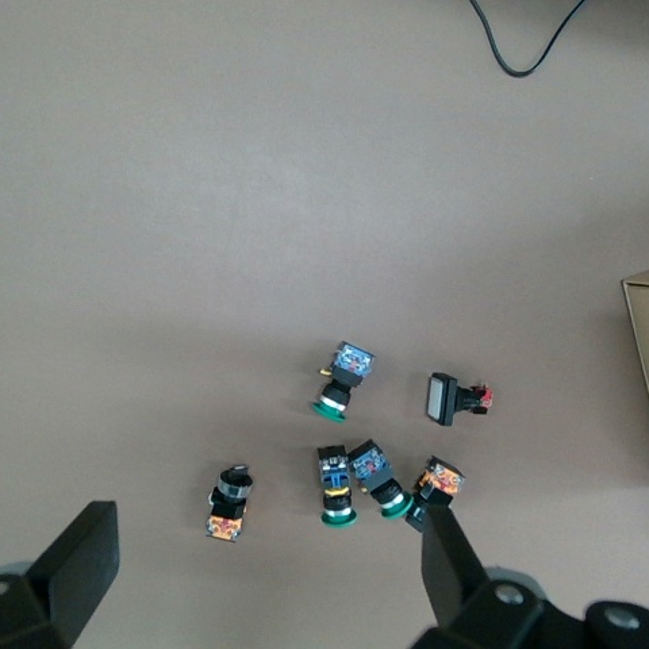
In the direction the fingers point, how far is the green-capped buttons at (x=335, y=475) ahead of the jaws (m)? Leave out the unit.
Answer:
0.359
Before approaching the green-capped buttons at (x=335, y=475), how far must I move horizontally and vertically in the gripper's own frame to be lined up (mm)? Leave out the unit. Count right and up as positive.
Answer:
40, -135
